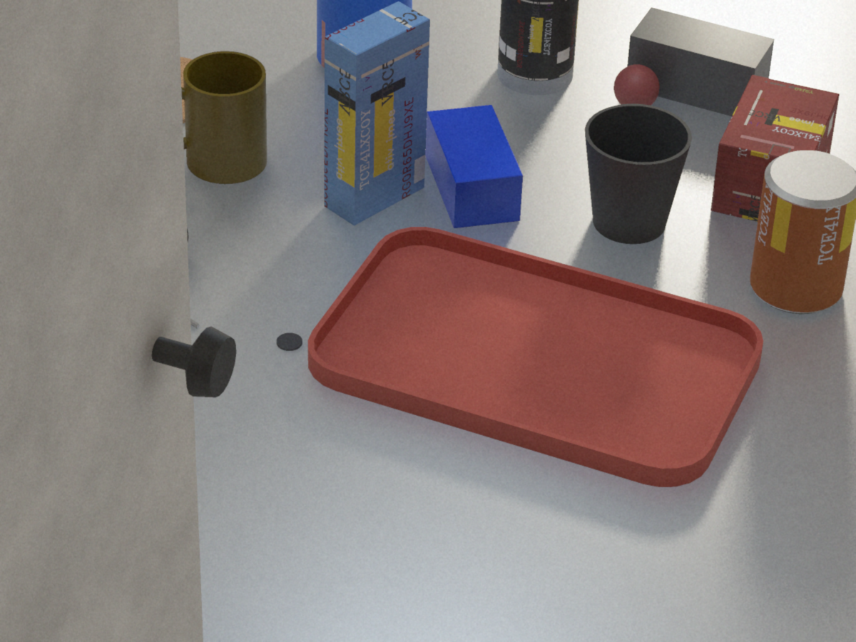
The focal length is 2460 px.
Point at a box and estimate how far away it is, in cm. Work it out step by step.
Pixel: (375, 112)
Opposite edges: (376, 213), (377, 11)
Size in pixels = √((377 − 376)² + (213 − 11)²) = 202 px
True size ≈ 17.1 cm
Distance = focal length × true size / size in pixels = 2460 × 17.1 / 202 = 208.2 cm
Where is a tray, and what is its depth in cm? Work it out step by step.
Pixel: (538, 354)
Opposite edges: (340, 293), (736, 412)
Size in pixels = √((736 − 340)² + (412 − 293)²) = 413 px
True size ≈ 32.0 cm
Distance = focal length × true size / size in pixels = 2460 × 32.0 / 413 = 190.6 cm
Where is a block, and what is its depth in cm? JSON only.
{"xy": [474, 166], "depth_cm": 199.0}
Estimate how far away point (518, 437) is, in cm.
179.1
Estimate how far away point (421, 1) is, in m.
2.27
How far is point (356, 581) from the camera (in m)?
1.68
